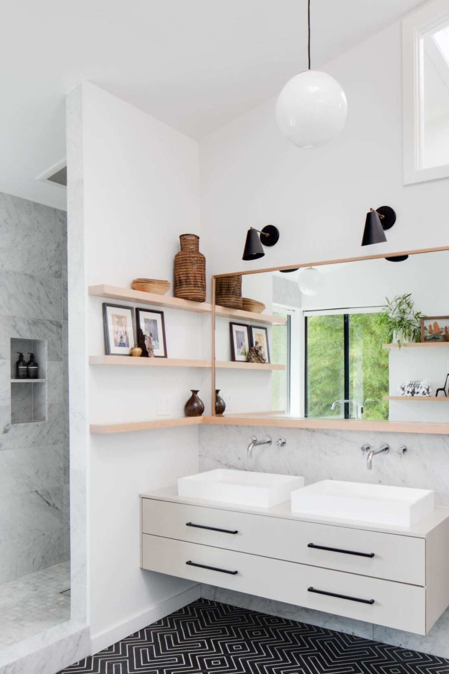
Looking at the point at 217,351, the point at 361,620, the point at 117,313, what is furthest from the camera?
the point at 217,351

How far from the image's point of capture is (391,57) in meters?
3.01

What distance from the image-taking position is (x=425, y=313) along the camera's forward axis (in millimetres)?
2877

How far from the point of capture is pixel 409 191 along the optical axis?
9.68ft

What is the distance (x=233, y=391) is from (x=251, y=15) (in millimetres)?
2026

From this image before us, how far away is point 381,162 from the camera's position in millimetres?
3048

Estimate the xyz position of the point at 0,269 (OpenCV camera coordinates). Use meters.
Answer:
(-1.40, -0.42, 3.72)

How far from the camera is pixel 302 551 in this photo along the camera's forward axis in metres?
2.64

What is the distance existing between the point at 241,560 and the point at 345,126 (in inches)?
91.9

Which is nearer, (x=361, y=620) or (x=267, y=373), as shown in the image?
(x=361, y=620)

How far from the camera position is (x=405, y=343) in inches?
116

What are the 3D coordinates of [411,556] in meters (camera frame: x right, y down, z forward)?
(0.75, 0.88, 2.35)

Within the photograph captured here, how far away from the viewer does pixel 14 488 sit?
3721 mm

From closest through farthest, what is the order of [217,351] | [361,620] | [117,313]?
[361,620] < [117,313] < [217,351]

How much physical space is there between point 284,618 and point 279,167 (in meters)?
2.57

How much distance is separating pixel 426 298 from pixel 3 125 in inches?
93.1

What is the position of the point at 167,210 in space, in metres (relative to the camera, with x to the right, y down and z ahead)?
(-0.34, -0.75, 3.48)

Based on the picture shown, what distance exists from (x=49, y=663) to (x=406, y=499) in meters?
1.78

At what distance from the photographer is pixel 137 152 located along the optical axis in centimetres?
326

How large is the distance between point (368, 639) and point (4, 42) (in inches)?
131

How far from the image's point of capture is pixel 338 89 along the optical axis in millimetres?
2038

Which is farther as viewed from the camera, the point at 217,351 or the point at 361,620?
the point at 217,351

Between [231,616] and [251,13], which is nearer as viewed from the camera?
[251,13]
